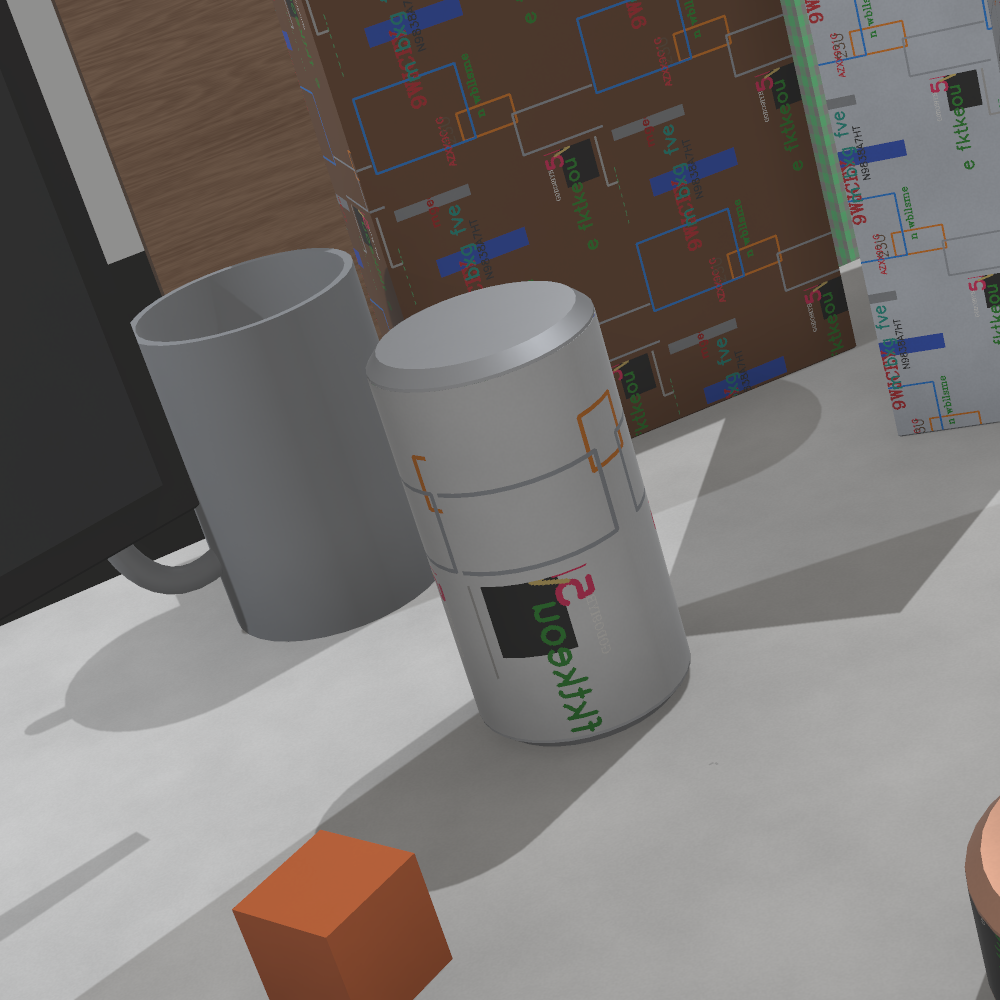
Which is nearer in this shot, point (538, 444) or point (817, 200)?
point (538, 444)

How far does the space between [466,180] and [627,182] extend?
62 millimetres

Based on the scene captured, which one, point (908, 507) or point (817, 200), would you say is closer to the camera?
point (908, 507)

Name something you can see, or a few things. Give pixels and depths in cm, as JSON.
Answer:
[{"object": "can", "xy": [532, 511], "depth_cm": 52.7}]

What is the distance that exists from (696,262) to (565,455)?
0.754 ft

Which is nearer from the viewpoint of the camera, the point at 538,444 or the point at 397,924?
the point at 397,924

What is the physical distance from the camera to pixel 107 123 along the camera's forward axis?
7.960ft

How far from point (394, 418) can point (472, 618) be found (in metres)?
0.06

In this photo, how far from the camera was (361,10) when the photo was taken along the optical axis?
2.179 ft

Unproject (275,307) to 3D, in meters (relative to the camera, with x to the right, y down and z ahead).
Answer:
(-0.081, -0.069, 0.702)

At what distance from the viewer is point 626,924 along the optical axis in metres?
0.48

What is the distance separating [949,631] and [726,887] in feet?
0.40

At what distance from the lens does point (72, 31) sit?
2.38 m

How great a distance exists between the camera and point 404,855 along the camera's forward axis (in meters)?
0.48

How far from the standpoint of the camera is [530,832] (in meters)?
0.53

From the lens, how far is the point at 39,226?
526 millimetres

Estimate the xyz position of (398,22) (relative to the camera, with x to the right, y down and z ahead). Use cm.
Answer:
(-3.5, -16.4, 66.9)

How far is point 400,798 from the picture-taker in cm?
56.4
